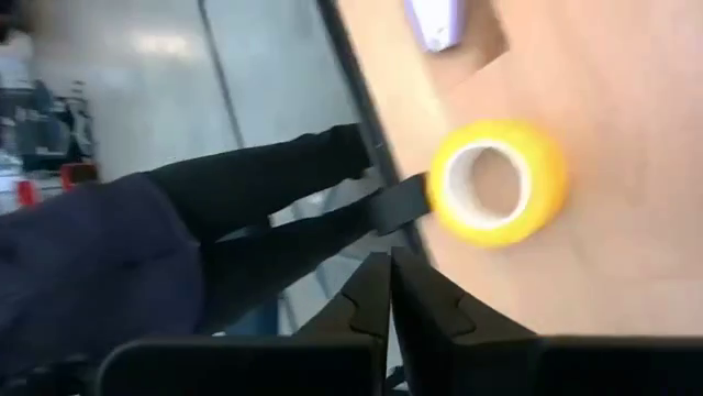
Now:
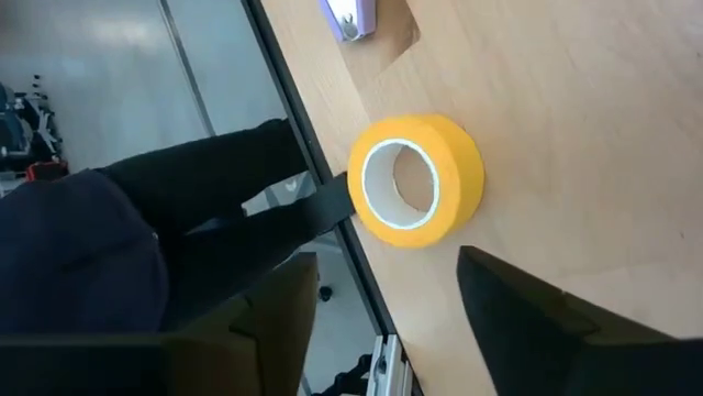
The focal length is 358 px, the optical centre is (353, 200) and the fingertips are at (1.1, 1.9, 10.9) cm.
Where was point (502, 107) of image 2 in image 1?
[591, 115]
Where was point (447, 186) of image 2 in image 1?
[539, 187]
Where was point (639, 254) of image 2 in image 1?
out of view
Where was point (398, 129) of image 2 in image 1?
[486, 132]
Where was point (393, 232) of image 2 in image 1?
[474, 231]
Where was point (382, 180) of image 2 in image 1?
[464, 182]
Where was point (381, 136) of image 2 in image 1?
[467, 140]
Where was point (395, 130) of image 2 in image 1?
[483, 133]
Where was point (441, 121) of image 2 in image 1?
[530, 127]
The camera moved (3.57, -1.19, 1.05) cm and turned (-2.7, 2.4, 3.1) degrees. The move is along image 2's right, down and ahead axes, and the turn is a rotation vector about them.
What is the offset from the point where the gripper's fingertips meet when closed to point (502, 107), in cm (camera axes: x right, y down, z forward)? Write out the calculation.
Match in image 1: (591, 115)
Lens distortion: small
Without the rotation = (591, 115) rotated by (2.7, -2.4, -3.1) degrees = (568, 87)
Shift in x = 568 - 502 = 66 px
Pixels from centre = 568 - 353 = 215 px
Depth = (focal length · move right - pixels from centre · move ahead) / shift = (358 · 3.57 - 215 · 1.05) / 66 = (1278.06 - 225.75) / 66 = 1052.31 / 66 = 15.9 cm
Right of the camera = (x - centre x) · depth / focal length = (502 - 353) · 15.9 / 358 = 6.6 cm
Down from the camera = (y - centre y) · depth / focal length = (107 - 200) · 15.9 / 358 = -4.1 cm
From the fingertips = (right, down, depth) - fingertips = (6.6, -4.1, 15.9) - (1.1, 1.9, 10.9) = (5.5, -6.0, 5.0) cm
If I closed now, would that point be between the fingertips? no
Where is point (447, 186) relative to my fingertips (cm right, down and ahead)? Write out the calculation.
Match in image 1: (539, 187)
Lens distortion: small
Without the rotation = (539, 187) rotated by (2.7, -2.4, -3.1) degrees = (520, 161)
Shift in x = 520 - 447 = 73 px
Pixels from centre = 520 - 353 = 167 px
Depth = (focal length · move right - pixels from centre · move ahead) / shift = (358 · 3.57 - 167 · 1.05) / 73 = (1278.06 - 175.35) / 73 = 1102.71 / 73 = 15.1 cm
Right of the camera = (x - centre x) · depth / focal length = (447 - 353) · 15.1 / 358 = 4.0 cm
Down from the camera = (y - centre y) · depth / focal length = (186 - 200) · 15.1 / 358 = -0.6 cm
From the fingertips = (right, down, depth) - fingertips = (4.0, -0.6, 15.1) - (1.1, 1.9, 10.9) = (2.9, -2.5, 4.2) cm
If I closed now, would that point be between the fingertips? no
